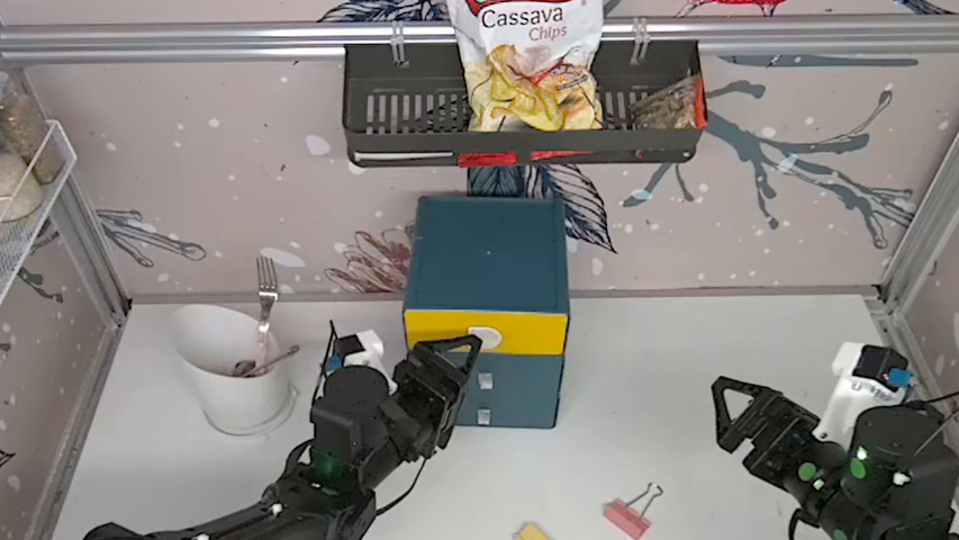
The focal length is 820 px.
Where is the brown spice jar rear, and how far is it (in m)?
(21, 125), 0.861 m
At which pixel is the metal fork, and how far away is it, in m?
(268, 268), 1.034 m
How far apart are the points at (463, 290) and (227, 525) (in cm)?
42.6
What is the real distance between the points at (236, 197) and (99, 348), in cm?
32.6
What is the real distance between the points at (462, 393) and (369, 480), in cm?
12.3
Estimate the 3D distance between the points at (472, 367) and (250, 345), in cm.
38.9
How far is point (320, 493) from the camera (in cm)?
71.3
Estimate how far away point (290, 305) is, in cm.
126.2
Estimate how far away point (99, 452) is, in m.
1.065
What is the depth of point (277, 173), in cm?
113.2
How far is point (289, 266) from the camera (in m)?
1.238
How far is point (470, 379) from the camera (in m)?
0.794
